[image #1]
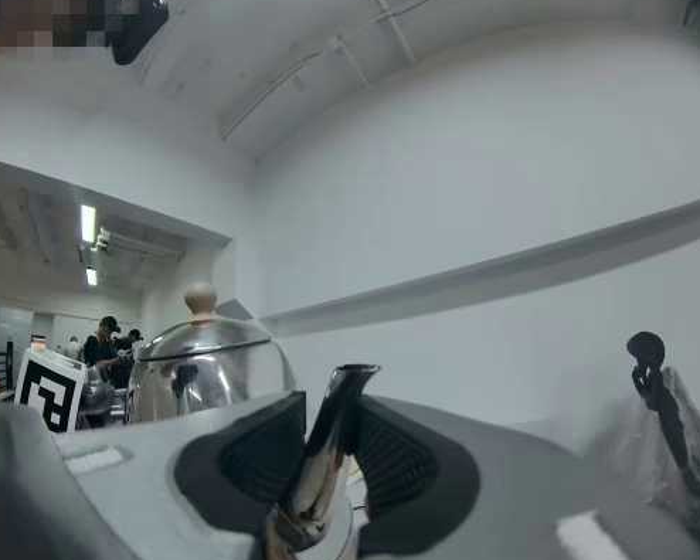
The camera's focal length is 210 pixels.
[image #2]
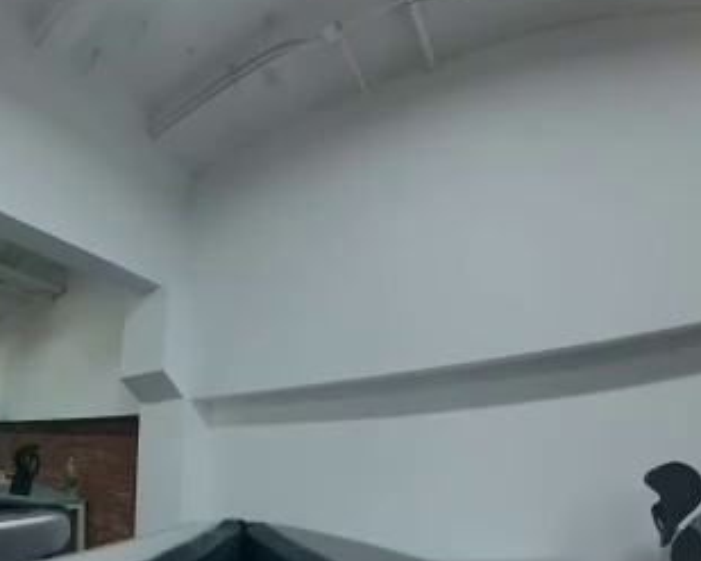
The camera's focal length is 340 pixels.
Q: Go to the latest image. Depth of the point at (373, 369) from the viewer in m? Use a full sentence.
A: The scene depth at the point at (373, 369) is 1.250 metres.
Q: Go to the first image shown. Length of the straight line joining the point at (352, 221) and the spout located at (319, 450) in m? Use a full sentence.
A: The distance from the point at (352, 221) to the spout located at (319, 450) is 1.106 metres.
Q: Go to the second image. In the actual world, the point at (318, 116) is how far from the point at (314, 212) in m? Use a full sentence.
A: In the real scene, the point at (318, 116) and the point at (314, 212) are separated by 0.666 metres, point to point.
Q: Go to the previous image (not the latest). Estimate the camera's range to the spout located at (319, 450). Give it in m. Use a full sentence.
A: Relative to the camera, the spout located at (319, 450) sits at a depth of 0.094 metres.
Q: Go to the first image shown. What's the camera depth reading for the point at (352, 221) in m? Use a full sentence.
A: The point at (352, 221) has a depth from the camera of 1.125 metres.
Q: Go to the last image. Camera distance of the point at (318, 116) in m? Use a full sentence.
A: The point at (318, 116) appears at a camera distance of 1.950 metres.
